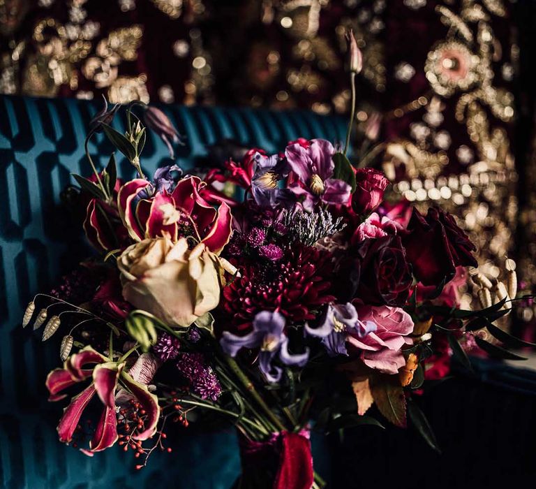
<question>Say how far the cream rose at (170, 279) is from the purple iris-like flower at (266, 344). (Unit: inches)</question>
<answer>Around 2.9 inches.</answer>
<question>For this image, is the purple iris-like flower at (266, 344) less than 30 inches away from the camera? Write 1 for yes and 0 for no.</question>
<answer>1</answer>
<question>Could you estimate how far the red gloriosa lily at (105, 392) is from the camera, in inches?</question>
<answer>Around 22.1 inches.</answer>
<question>Is the burgundy dahlia at (278, 288) more in the foreground than pixel (497, 293)? Write 1 for yes and 0 for no.</question>
<answer>1</answer>
<question>distance from camera to the cream rose at (170, 279), in inches?</question>
<answer>Around 20.9 inches.</answer>
